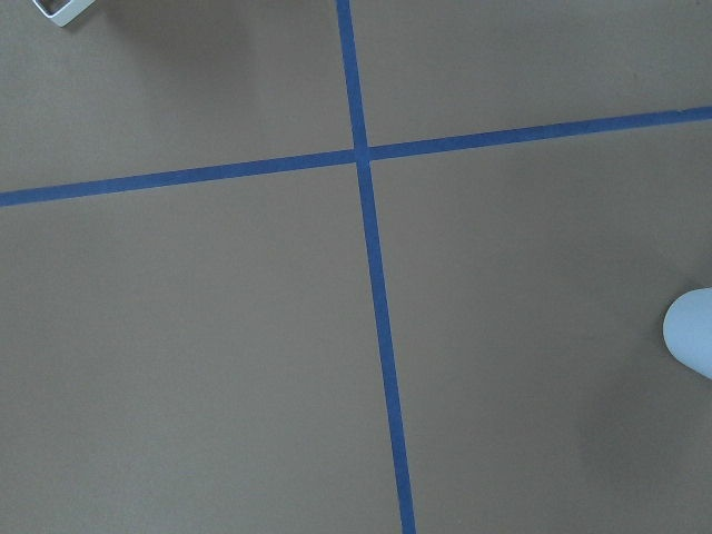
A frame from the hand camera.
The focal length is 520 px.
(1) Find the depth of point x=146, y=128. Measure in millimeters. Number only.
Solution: 376
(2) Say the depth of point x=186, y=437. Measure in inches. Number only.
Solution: 15
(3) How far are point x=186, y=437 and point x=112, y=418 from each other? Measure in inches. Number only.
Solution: 2
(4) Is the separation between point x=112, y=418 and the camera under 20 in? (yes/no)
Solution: Yes.
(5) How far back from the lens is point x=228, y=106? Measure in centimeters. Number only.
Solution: 38
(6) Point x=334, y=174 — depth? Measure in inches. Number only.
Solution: 15
